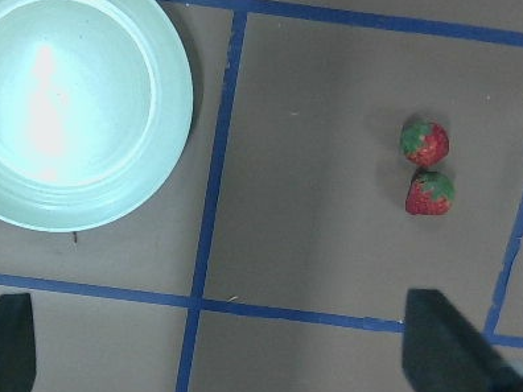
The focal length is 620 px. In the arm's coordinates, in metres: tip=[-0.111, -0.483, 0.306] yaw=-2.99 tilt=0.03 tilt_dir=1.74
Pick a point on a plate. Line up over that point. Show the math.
Plate: at (53, 91)
Where the gripper would land: (197, 111)
Error right in the image ≈ -0.104 m
Error up in the image ≈ 0.017 m
Image right, in the arm's axes = (cos(yaw), sin(yaw)) = (cos(-2.99), sin(-2.99)) = (-0.989, -0.151)
Image up, in the arm's axes = (-sin(yaw), cos(yaw)) = (0.151, -0.989)
Move = error right * image right + error up * image up = -0.104 * (-0.989, -0.151) + 0.017 * (0.151, -0.989) = (0.105, -0.001) m
New position = tip + move = (-0.111, -0.483) + (0.105, -0.001) = (-0.006, -0.484) m
Length of the move = sqrt(0.105^2 + (-0.001)^2) = 0.105 m
Lined up before the move (within 0.02 m)? 0.105 >= 0.02, so no
